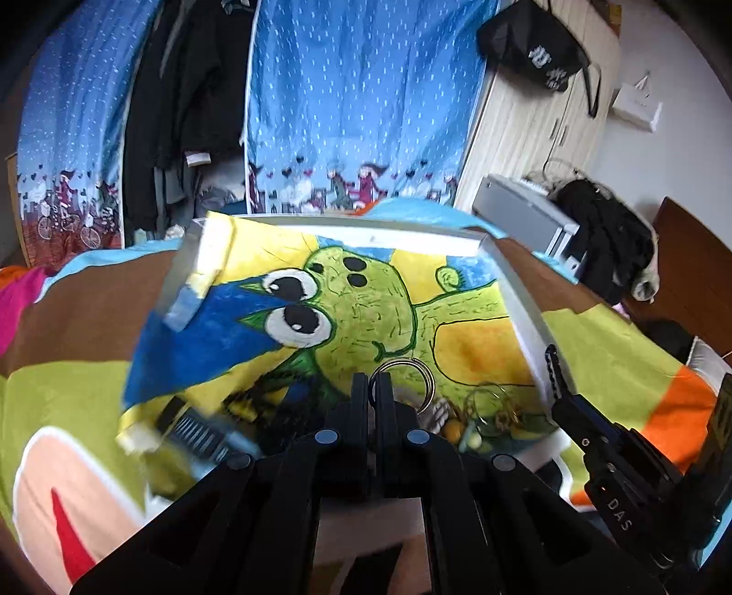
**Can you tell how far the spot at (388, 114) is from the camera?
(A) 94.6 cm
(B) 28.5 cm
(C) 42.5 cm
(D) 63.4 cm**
(D) 63.4 cm

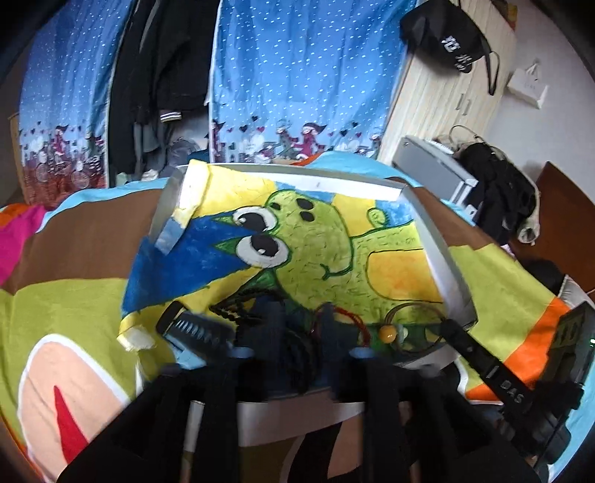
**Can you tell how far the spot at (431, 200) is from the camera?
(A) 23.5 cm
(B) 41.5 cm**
(B) 41.5 cm

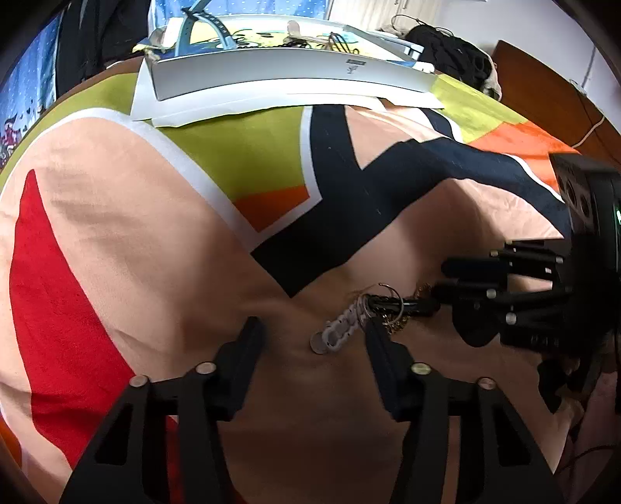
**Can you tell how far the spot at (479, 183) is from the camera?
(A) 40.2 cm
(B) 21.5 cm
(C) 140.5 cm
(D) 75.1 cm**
(B) 21.5 cm

